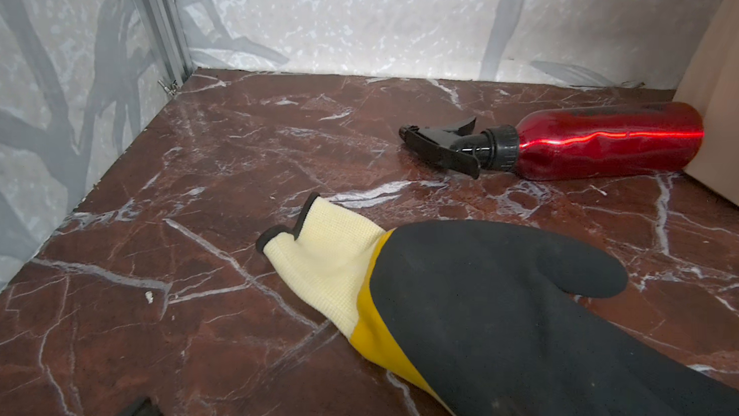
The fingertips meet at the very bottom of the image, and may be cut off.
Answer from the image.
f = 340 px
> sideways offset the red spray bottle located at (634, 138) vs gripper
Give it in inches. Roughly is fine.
Right 9 in
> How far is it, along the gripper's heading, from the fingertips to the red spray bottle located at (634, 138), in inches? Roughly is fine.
7 in
